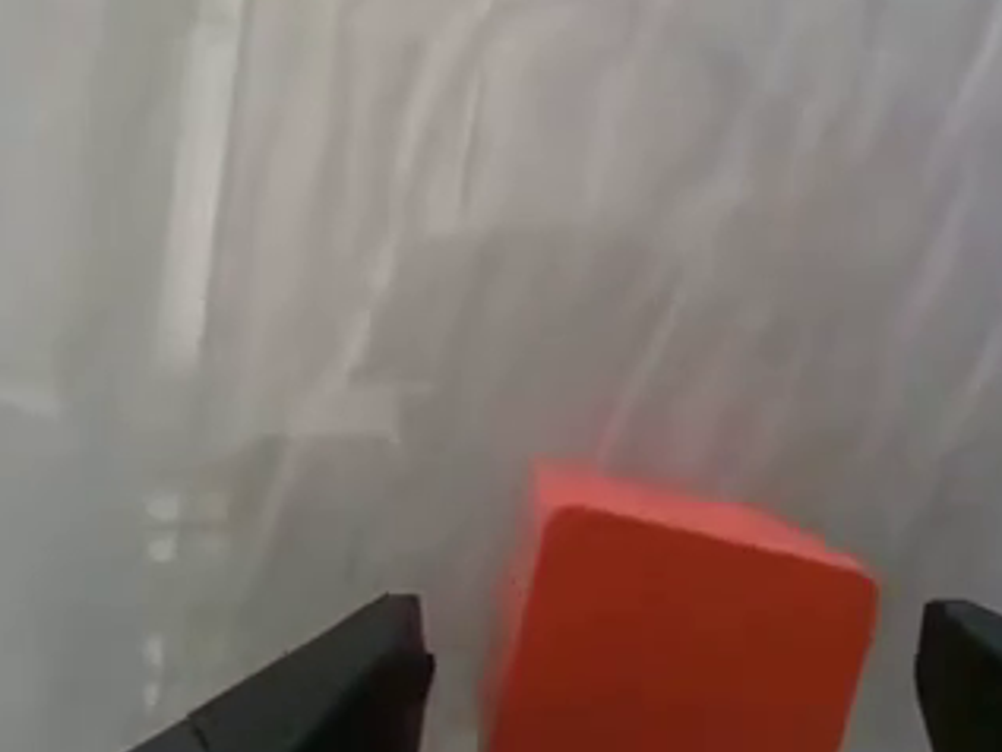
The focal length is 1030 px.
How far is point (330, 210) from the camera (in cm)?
11.2
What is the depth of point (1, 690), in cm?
11.6
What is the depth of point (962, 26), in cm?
11.4
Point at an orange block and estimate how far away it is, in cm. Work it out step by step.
Position in the image: (690, 620)
Endpoints: (503, 642), (846, 717)
Apparent size = √((846 − 503)² + (717 − 642)²) = 351 px
Actual size ≈ 3.0 cm
Distance from the camera = focal length × actual size / apparent size = 1030 × 3.0 / 351 = 8.8 cm
